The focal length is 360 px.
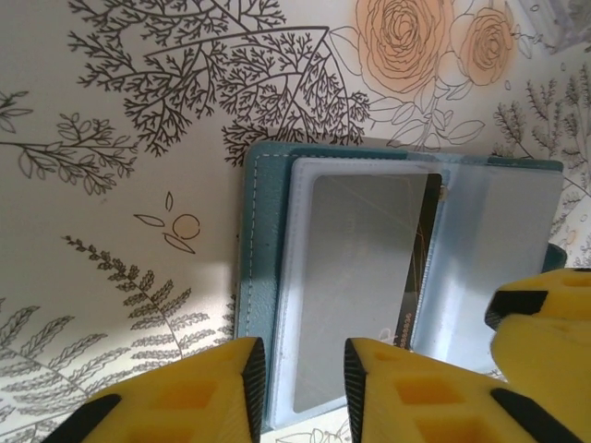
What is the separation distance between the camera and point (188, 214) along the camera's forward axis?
0.319 feet

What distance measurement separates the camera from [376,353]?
0.258 feet

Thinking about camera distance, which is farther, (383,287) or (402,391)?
(383,287)

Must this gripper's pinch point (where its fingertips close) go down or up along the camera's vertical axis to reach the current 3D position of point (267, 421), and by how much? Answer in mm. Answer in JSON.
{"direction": "down", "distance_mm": 34}

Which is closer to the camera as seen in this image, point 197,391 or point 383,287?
point 197,391

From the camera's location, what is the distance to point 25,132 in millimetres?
75

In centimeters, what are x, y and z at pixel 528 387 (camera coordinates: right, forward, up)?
(6.3, 9.7, -4.5)

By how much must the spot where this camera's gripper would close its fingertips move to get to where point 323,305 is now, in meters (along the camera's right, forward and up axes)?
(0.006, 0.024, 0.007)

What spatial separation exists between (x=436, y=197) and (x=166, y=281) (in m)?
0.10

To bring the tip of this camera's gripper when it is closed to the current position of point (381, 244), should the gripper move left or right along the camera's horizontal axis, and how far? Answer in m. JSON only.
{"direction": "right", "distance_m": 0.026}

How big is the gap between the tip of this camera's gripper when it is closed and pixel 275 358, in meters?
0.03

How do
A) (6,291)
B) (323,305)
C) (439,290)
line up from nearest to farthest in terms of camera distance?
(6,291) < (323,305) < (439,290)

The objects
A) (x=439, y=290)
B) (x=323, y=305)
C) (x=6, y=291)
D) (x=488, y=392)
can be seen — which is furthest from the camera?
(x=439, y=290)

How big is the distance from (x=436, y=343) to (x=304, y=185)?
3.78 inches

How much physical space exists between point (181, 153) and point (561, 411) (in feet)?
0.38

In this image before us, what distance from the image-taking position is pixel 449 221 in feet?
0.45

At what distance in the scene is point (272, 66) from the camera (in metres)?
0.10

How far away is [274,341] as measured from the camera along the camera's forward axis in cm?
11.5

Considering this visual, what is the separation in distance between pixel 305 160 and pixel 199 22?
0.04 m

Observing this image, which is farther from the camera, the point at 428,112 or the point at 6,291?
the point at 428,112

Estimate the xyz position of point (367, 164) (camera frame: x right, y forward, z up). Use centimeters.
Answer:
(2.1, 11.0, 1.8)

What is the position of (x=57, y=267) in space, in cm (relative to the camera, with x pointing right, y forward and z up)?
(-5.8, 8.6, -1.1)

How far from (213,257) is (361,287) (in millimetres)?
52

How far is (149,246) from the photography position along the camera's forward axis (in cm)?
9.5

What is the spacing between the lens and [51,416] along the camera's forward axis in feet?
0.31

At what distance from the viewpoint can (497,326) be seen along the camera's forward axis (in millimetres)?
129

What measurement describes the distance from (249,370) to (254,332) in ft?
0.13
